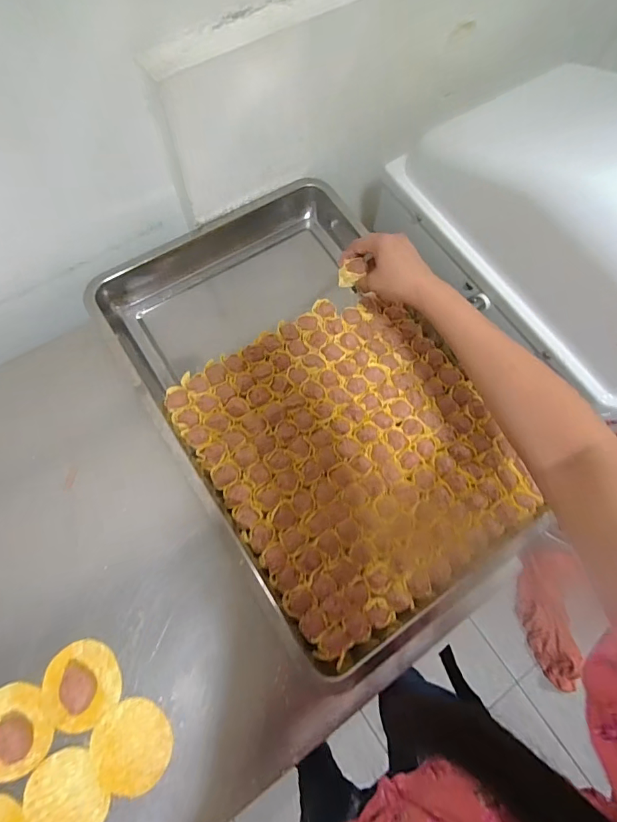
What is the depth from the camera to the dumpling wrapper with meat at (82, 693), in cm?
46.0
